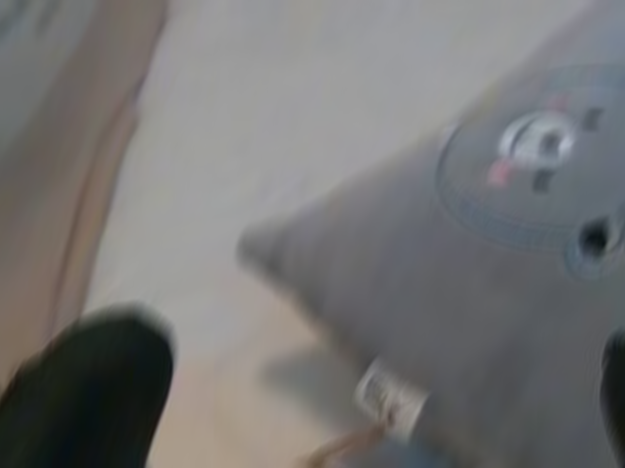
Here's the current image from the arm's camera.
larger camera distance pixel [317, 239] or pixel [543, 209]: Pixel [317, 239]
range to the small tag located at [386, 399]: 9.5 inches
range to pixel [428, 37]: 26.2 inches
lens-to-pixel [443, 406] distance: 8.8 inches
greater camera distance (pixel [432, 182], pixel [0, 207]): Pixel [0, 207]
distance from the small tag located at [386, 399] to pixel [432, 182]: 3.0 inches
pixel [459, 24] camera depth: 26.8 inches
